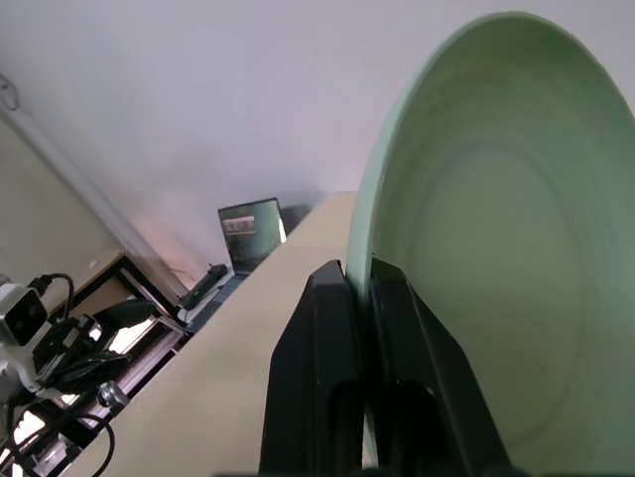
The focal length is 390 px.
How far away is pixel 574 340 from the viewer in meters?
0.166

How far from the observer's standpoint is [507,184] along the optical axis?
5.96 inches

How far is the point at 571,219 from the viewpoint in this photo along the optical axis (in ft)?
0.565

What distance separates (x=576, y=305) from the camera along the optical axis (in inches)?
6.68

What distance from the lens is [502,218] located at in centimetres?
14.9

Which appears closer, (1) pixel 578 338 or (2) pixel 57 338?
(1) pixel 578 338

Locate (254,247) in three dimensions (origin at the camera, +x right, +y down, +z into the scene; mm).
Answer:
(-160, 20, 1080)

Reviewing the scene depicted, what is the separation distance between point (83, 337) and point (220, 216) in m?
0.812

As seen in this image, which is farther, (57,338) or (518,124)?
(57,338)

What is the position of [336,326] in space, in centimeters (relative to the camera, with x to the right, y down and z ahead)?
(0.4, 1.5, 6.9)

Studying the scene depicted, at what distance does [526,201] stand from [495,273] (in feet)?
0.120

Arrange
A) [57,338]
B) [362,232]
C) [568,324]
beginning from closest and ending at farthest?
[362,232], [568,324], [57,338]

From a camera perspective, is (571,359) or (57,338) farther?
(57,338)

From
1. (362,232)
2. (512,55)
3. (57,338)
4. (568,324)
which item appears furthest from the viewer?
(57,338)

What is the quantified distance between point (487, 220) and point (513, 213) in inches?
0.67

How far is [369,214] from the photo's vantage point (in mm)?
83

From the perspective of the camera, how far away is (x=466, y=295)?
13.4cm

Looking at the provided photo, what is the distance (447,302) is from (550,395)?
64mm

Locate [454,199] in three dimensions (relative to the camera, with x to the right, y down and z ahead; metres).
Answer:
(0.049, -0.014, 0.136)

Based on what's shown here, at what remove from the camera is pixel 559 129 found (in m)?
0.157

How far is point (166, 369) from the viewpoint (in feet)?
2.307

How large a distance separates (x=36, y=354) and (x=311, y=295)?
37.0cm

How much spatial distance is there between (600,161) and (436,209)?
9.3 centimetres
